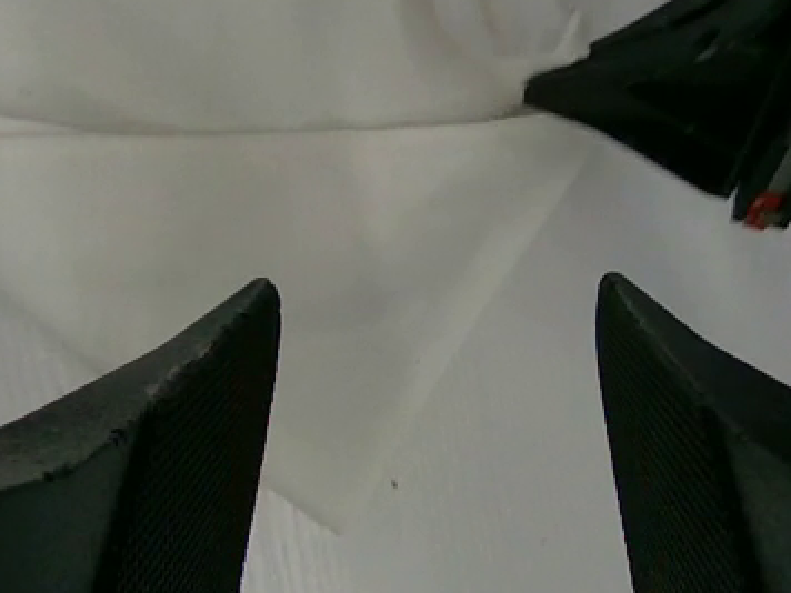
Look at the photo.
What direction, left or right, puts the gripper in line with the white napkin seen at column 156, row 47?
Left.

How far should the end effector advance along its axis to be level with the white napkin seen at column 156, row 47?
About 18.9cm.

